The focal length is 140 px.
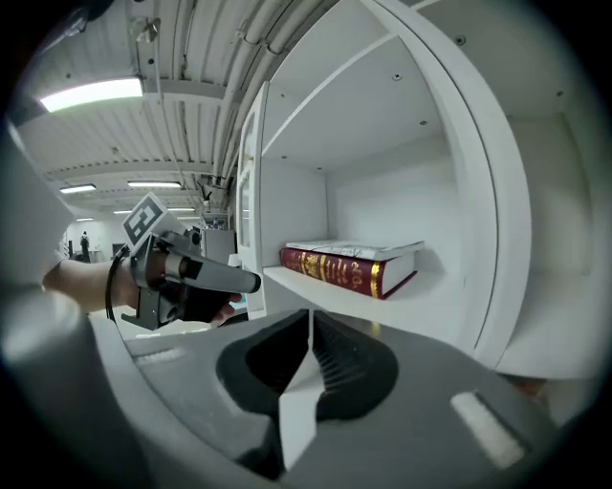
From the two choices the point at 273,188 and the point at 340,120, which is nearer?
the point at 340,120

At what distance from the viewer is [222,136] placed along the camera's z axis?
133.0cm

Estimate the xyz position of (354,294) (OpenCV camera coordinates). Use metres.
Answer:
(0.062, 0.073, 0.188)

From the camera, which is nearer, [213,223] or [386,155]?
[386,155]

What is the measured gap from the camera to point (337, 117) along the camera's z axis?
222 millimetres

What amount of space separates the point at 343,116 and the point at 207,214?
11.382 feet

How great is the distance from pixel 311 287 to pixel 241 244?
428 millimetres

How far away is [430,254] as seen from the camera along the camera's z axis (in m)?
0.260

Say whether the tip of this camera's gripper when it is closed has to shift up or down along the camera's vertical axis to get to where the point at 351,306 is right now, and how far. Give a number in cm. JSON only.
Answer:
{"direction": "down", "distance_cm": 2.4}

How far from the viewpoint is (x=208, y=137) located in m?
1.750

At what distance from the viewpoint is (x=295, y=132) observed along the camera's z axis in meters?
0.266

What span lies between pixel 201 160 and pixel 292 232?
3418mm

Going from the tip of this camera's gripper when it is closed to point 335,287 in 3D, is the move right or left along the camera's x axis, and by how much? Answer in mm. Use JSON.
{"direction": "right", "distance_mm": 48}

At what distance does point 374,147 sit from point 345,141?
0.082m

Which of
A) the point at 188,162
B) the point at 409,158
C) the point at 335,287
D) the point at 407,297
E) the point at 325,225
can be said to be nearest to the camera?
the point at 407,297

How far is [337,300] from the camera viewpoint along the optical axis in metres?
0.178

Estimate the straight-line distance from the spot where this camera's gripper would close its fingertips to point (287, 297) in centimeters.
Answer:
34.1

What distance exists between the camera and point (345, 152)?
1.141 ft

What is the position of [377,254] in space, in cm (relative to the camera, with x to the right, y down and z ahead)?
(8.3, 1.6, 16.6)

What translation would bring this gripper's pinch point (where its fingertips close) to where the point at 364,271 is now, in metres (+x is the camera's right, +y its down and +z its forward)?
(0.078, -0.015, 0.069)

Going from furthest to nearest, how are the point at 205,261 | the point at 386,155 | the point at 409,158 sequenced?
the point at 386,155, the point at 409,158, the point at 205,261

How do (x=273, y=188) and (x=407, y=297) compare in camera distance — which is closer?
(x=407, y=297)

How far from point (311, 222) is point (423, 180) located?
33.3cm

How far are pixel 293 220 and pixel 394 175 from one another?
30.4 centimetres

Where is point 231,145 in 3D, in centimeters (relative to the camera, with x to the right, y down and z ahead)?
(-99.8, -124.8, 154.1)

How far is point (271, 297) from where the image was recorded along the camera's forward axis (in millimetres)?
389

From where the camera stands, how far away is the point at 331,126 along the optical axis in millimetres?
248
